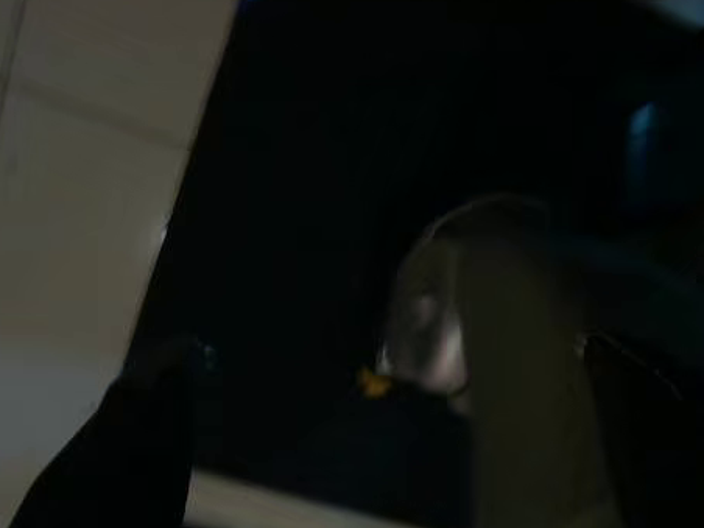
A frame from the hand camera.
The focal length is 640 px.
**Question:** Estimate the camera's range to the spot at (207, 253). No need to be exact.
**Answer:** About 62 centimeters from the camera.

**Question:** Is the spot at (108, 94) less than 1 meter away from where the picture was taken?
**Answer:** Yes.

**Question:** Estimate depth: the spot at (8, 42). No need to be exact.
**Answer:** It's about 60 centimeters away.

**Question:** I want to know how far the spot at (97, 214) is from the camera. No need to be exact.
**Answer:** 62 centimeters, roughly.

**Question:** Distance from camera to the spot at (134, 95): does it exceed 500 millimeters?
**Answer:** Yes.

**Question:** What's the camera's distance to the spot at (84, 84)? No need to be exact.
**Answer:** Estimated at 60 centimeters.

